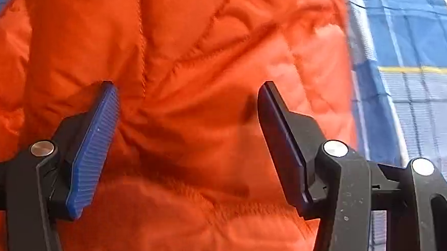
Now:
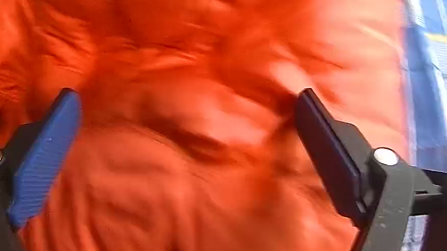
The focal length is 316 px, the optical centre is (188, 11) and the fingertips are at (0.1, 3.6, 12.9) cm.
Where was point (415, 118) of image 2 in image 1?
[368, 140]
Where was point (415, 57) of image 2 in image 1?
[368, 88]
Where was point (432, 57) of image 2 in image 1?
[384, 86]
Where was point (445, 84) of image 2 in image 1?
[398, 109]
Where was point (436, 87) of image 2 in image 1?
[388, 112]
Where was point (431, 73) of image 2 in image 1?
[384, 100]
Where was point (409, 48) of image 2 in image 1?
[362, 81]
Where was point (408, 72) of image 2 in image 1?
[360, 103]
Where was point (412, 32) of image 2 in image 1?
[366, 67]
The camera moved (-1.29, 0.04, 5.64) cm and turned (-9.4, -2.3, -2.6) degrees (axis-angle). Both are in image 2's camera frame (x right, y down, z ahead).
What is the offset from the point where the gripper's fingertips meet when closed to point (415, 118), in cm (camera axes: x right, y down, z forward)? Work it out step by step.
Match in image 1: (368, 140)
Lens distortion: too large to triangulate
Estimated depth ≈ 20.4 cm
Right of the camera ≈ 19.2 cm
Down from the camera ≈ 9.1 cm
From the fingertips = (right, down, depth) - fingertips = (19.2, 9.1, 20.4) - (0.1, 3.6, 12.9) = (19.1, 5.5, 7.5) cm
Between the fingers? no
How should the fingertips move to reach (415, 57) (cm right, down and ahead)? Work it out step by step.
Match in image 1: (368, 88)
Lens distortion: too large to triangulate
Estimated depth ≈ 24.3 cm
Right of the camera ≈ 21.8 cm
Down from the camera ≈ 4.4 cm
From the fingertips = (right, down, depth) - fingertips = (21.8, 4.4, 24.3) - (0.1, 3.6, 12.9) = (21.7, 0.8, 11.4) cm
Between the fingers? no
